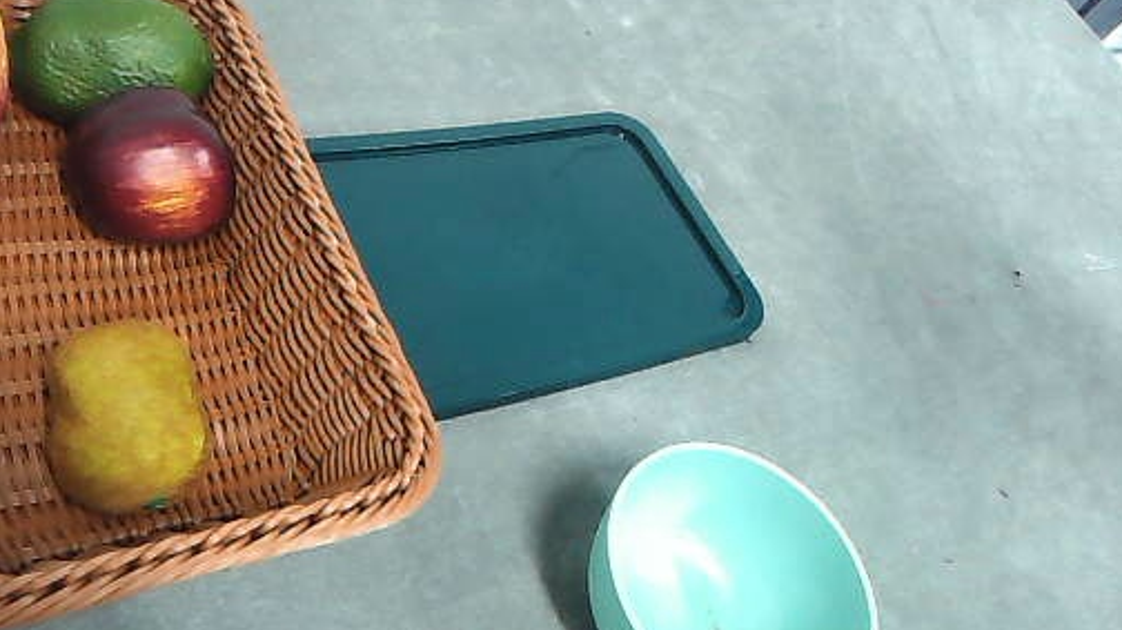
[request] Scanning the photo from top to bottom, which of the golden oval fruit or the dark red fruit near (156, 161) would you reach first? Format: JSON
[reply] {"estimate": "the dark red fruit"}
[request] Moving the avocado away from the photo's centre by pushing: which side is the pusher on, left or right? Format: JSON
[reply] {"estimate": "right"}
